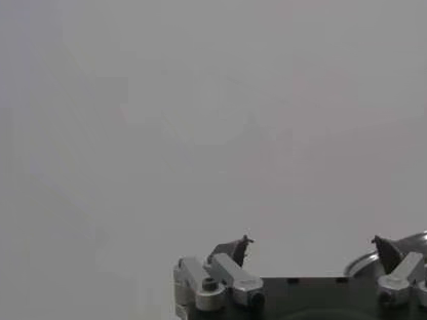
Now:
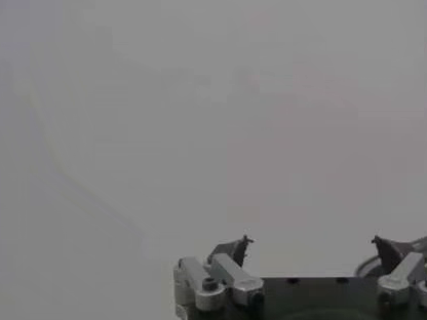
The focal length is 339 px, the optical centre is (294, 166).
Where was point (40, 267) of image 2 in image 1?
[24, 272]
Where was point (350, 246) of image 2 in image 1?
[339, 246]
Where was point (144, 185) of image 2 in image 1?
[131, 187]
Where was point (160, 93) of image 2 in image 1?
[148, 95]
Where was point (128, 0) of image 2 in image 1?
[114, 0]
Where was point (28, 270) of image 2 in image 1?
[11, 275]
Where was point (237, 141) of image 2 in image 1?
[226, 142]
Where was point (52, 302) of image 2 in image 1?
[37, 307]
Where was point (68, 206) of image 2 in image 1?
[53, 210]
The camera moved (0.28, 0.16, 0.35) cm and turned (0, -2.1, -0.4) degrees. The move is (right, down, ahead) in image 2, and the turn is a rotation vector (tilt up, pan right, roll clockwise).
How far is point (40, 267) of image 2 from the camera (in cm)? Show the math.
Same point in image 1: (24, 272)
Lens distortion: small
Corrected for the turn = (24, 272) rotated by (0, 2.1, 0.4) degrees = (43, 267)
Parallax in x = 43 − 40 = 3 px, too small to triangulate
Depth ≈ 52.0 cm
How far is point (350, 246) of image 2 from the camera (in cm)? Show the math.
Same point in image 1: (339, 246)
Lens distortion: small
Corrected for the turn = (339, 246) rotated by (0, 2.1, 0.4) degrees = (351, 247)
Parallax in x = 351 − 350 = 1 px, too small to triangulate
Depth ≈ 56.8 cm
